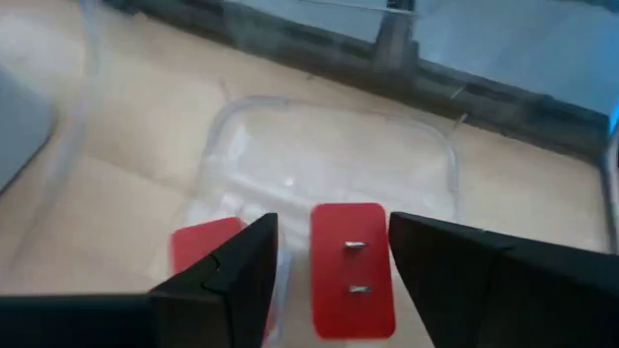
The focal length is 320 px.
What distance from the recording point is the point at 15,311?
34mm

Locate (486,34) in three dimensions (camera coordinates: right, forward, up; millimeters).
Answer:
(103, 187, 82)

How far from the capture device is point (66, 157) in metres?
0.185

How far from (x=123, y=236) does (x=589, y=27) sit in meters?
0.293

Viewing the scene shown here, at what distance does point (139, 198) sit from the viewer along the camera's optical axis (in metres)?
0.178

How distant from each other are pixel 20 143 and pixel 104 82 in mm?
58

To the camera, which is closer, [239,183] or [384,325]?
[384,325]

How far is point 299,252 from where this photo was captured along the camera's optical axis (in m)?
0.168

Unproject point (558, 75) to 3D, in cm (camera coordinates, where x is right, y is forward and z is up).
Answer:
(13.7, 17.6, 5.4)

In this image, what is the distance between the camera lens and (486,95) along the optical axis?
177mm

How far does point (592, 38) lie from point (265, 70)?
194 millimetres

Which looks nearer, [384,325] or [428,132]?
[384,325]

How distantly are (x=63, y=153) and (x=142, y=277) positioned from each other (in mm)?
90

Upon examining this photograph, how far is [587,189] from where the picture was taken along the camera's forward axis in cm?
17.8

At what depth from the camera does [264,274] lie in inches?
3.33

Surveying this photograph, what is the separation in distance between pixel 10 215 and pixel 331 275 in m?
0.185

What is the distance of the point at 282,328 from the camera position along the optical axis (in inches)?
6.16

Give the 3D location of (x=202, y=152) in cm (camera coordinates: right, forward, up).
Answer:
(-6.2, 18.7, 1.3)

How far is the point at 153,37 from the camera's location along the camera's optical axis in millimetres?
212

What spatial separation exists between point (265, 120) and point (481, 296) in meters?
0.155

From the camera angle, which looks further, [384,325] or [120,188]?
[120,188]
